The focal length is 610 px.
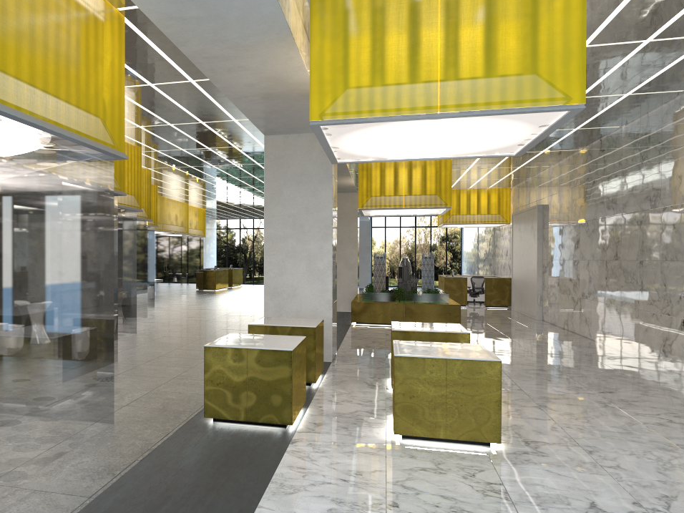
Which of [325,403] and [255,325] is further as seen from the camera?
[255,325]

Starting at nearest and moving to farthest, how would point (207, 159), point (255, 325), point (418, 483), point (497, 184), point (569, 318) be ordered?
point (418, 483), point (255, 325), point (207, 159), point (569, 318), point (497, 184)

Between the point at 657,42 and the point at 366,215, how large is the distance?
48.3 ft

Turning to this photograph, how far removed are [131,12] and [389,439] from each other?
6885 mm

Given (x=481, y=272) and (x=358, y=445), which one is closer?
(x=358, y=445)

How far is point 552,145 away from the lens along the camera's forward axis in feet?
68.8

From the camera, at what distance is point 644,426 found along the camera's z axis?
1017cm

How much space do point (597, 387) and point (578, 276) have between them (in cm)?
958

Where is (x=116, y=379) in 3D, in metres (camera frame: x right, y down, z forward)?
(-4.37, 2.43, 11.35)

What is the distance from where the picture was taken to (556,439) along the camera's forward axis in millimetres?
9135

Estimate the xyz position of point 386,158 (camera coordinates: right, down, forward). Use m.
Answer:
(0.73, -1.69, 11.06)

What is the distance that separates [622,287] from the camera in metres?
18.3

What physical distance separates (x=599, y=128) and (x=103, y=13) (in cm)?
1446

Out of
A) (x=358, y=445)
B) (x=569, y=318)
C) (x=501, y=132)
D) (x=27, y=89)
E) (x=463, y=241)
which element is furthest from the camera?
(x=463, y=241)

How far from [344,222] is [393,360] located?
19.9 m

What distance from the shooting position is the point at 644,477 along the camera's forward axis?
7798mm

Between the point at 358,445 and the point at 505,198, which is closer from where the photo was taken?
the point at 358,445

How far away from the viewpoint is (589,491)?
23.5 feet

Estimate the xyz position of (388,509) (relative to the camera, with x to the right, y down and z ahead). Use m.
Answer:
(0.41, 2.45, 6.18)

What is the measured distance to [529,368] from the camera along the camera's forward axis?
1488cm

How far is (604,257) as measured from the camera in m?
19.6

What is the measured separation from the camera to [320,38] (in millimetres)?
7938

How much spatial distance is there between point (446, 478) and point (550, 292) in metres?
19.5
